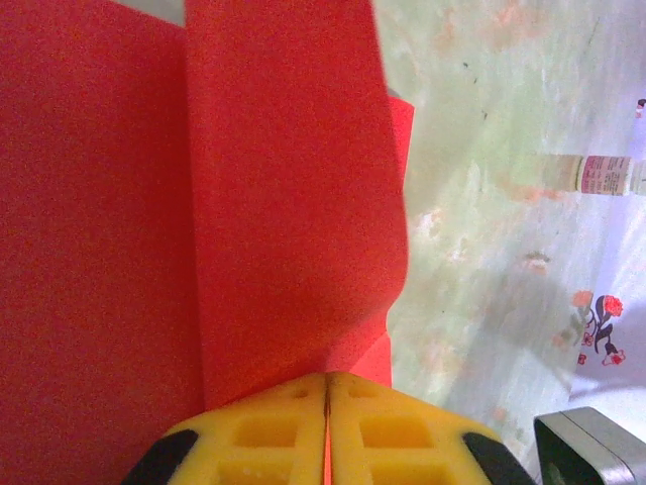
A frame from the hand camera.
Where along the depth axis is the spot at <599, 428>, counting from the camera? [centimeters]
14.3 cm

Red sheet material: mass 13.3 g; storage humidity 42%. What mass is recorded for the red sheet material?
The recorded mass of the red sheet material is 13.3 g.

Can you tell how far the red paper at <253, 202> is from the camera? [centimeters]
6.9 cm

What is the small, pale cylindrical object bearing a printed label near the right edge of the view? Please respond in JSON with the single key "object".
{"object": "small labelled bottle or vial"}

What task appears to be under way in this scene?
Folding or handling red paper

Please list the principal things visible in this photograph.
Red paper, yellow gripper fingers, small vial, metallic grey object, floral covering

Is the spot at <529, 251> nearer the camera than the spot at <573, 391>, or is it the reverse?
the spot at <529, 251>

